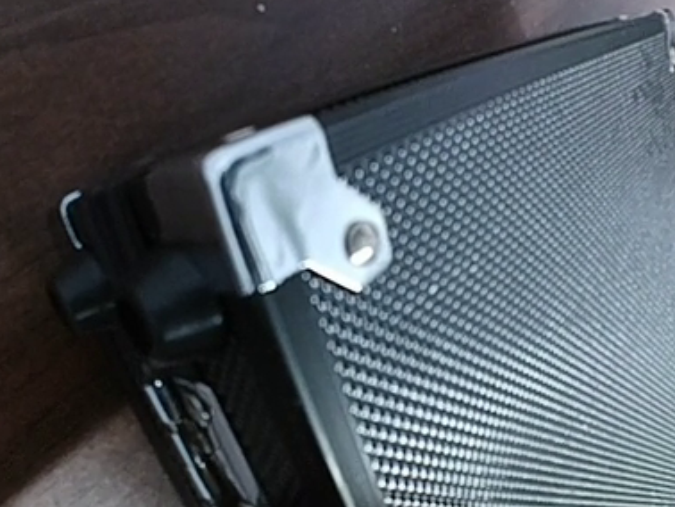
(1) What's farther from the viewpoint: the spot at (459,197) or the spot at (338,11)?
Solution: The spot at (338,11)
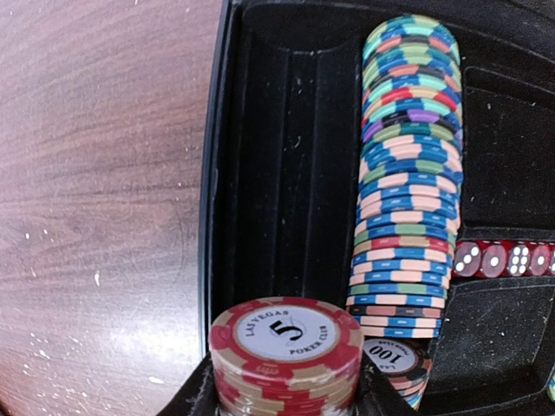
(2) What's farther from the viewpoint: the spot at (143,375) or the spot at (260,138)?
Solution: The spot at (143,375)
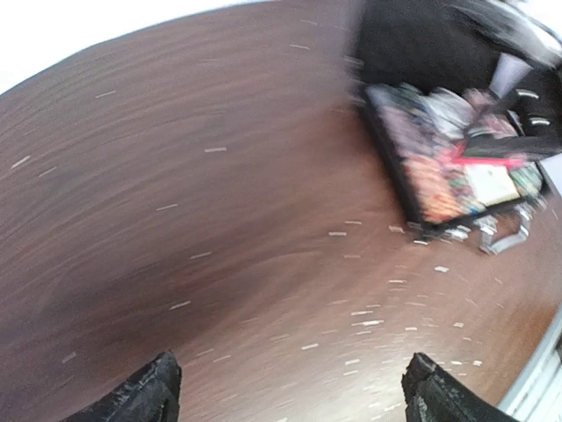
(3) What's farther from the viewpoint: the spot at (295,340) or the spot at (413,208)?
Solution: The spot at (413,208)
